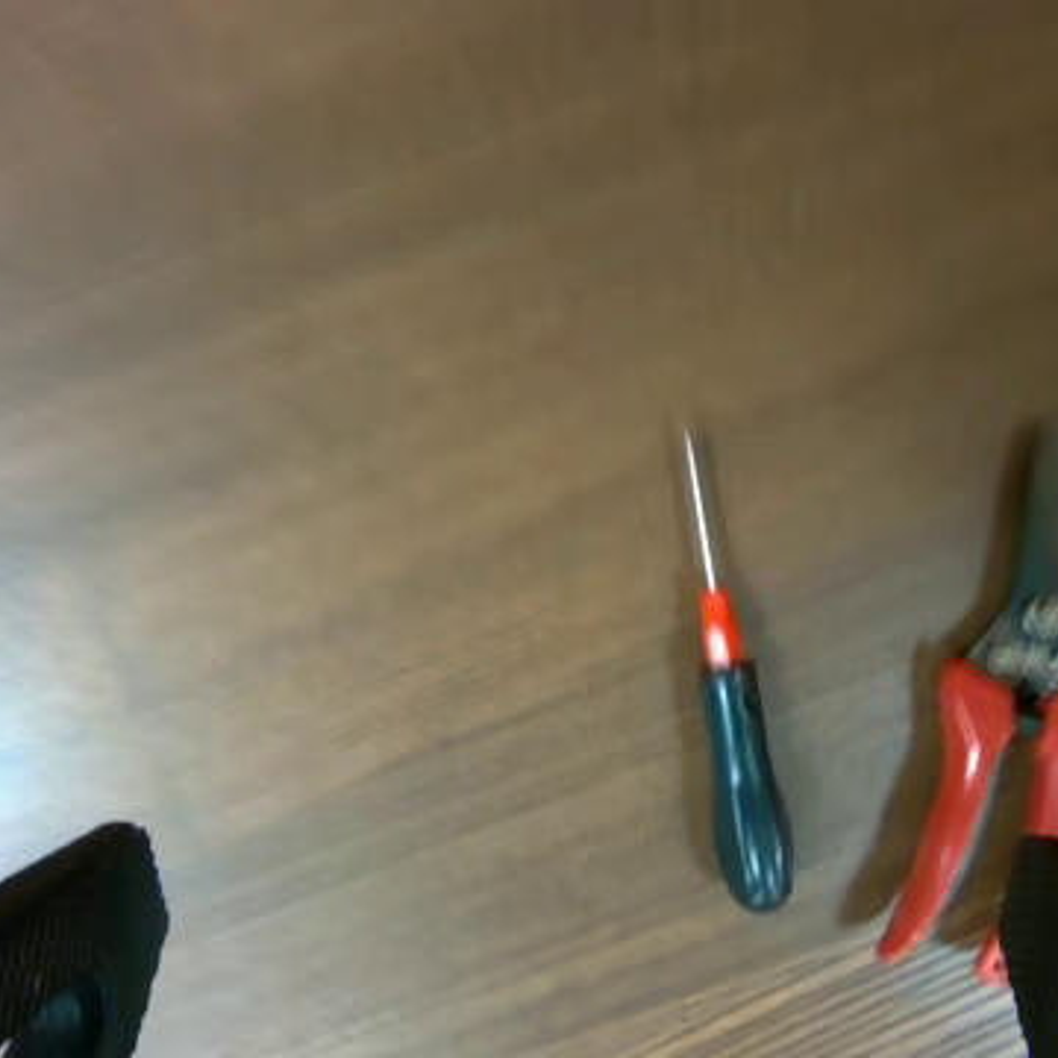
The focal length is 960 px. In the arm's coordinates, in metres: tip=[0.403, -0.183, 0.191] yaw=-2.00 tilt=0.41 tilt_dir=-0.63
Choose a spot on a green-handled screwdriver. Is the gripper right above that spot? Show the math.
Green-handled screwdriver: pixel (747, 803)
Where the gripper would land: (525, 616)
Gap right in the image ≈ 0.068 m
Gap up in the image ≈ -0.055 m
Image right, in the arm's axes = (cos(yaw), sin(yaw)) = (cos(-2.00), sin(-2.00)) = (-0.416, -0.909)
Image up, in the arm's axes = (-sin(yaw), cos(yaw)) = (0.909, -0.416)
Move = gap right × image right + gap up × image up = 0.068 × (-0.416, -0.909) + (-0.055) × (0.909, -0.416) = (-0.078, -0.039) m
New position = tip + move = (0.403, -0.183) + (-0.078, -0.039) = (0.325, -0.222) m
Length of the move = √((-0.078)² + (-0.039)²) = 0.087 m
Lined up (within 0.02 m)? 0.087 ≥ 0.02, so no
